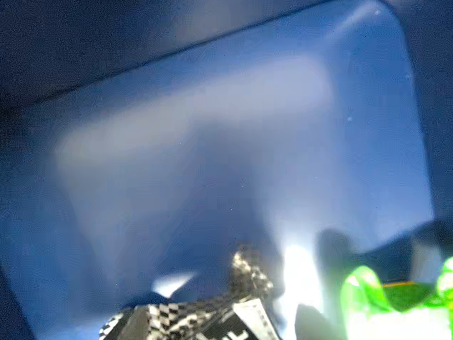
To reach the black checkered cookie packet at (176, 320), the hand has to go left.
